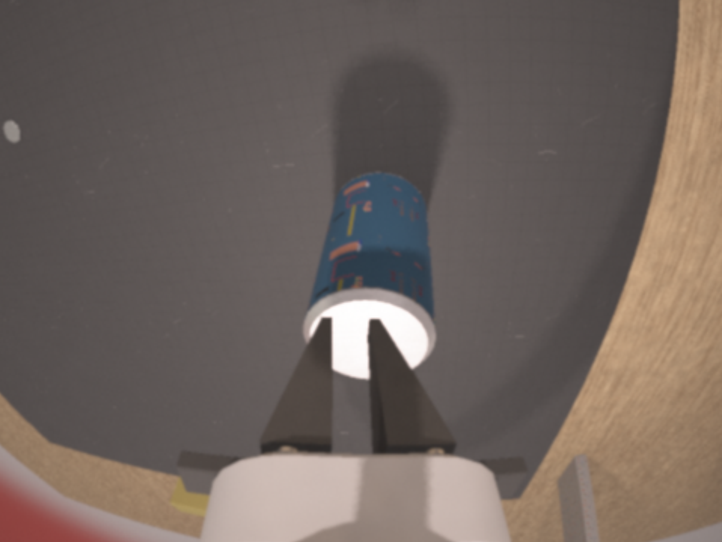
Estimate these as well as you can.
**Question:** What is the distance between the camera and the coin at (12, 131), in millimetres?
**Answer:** Approx. 265 millimetres

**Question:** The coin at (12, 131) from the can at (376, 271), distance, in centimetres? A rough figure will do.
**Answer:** Approx. 33 centimetres

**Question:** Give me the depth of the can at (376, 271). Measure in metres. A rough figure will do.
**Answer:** Approx. 0.20 metres

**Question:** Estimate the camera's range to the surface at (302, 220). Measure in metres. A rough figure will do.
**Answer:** Approx. 0.31 metres

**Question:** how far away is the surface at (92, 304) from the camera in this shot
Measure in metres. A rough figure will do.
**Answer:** Approx. 0.40 metres

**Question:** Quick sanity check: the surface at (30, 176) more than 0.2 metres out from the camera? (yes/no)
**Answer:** Yes

